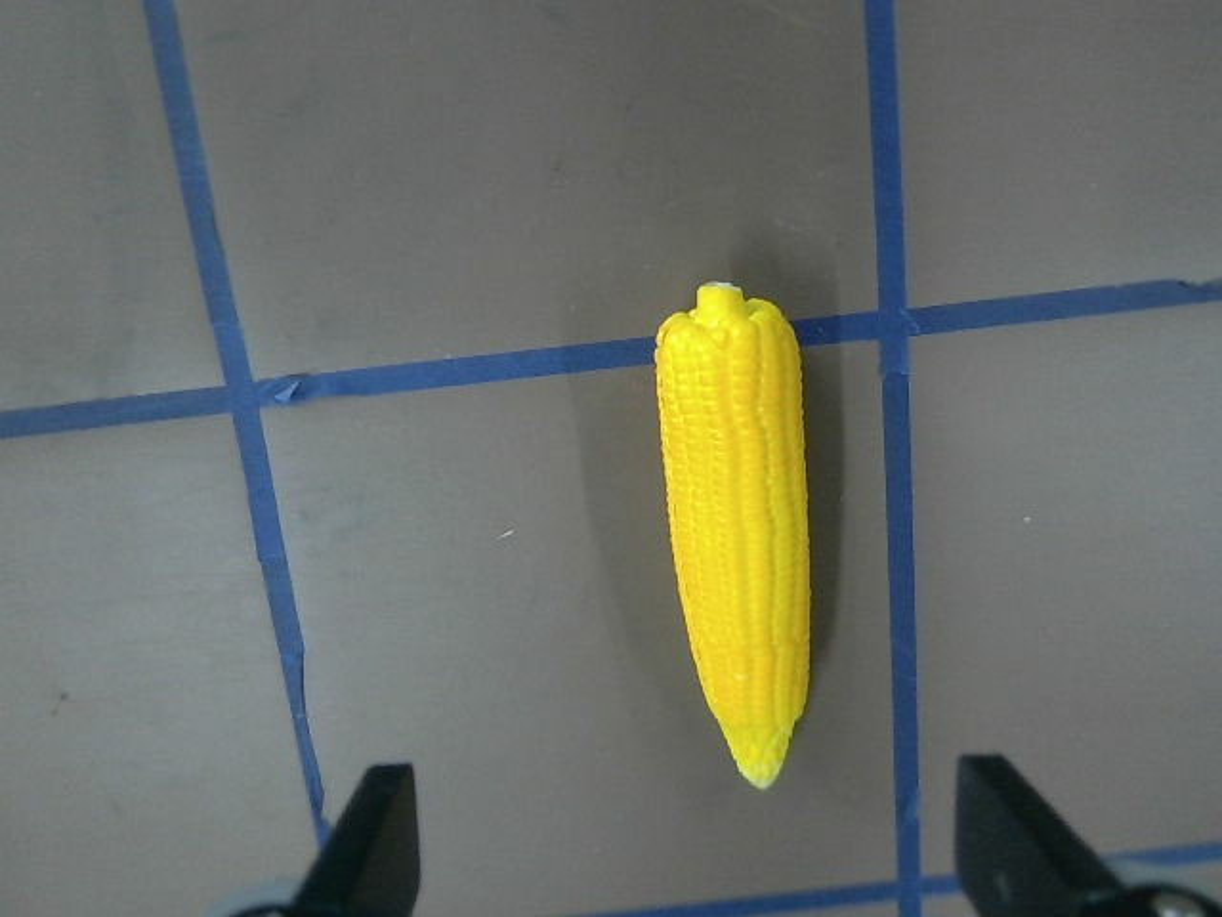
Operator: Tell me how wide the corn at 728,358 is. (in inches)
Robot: 1.8
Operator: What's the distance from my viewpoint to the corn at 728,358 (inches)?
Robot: 10.8
